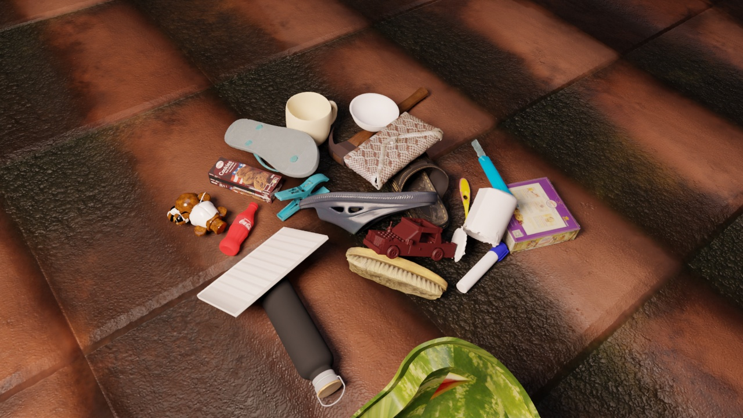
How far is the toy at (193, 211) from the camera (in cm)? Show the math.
Endpoints: (167, 214), (226, 214)
True span ≈ 11.5 cm
Span in the image = 226 - 167 = 59 px
Focal length ≈ 530 px
Depth = focal length × true span / span in the image = 530 × 11.5 / 59 = 103.3 cm
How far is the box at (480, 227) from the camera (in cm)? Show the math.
Endpoints: (497, 189), (456, 262)
True span ≈ 16.0 cm
Span in the image = √((497 - 456)² + (262 - 189)²) = 84 px
Depth = focal length × true span / span in the image = 530 × 16.0 / 84 = 101.0 cm
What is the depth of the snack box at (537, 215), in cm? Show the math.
Endpoints: (507, 226), (580, 226)
True span ≈ 14.8 cm
Span in the image = 580 - 507 = 73 px
Depth = focal length × true span / span in the image = 530 × 14.8 / 73 = 107.5 cm
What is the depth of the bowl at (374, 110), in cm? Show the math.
Endpoints: (349, 111), (399, 111)
True span ≈ 11.3 cm
Span in the image = 399 - 349 = 50 px
Depth = focal length × true span / span in the image = 530 × 11.3 / 50 = 119.8 cm
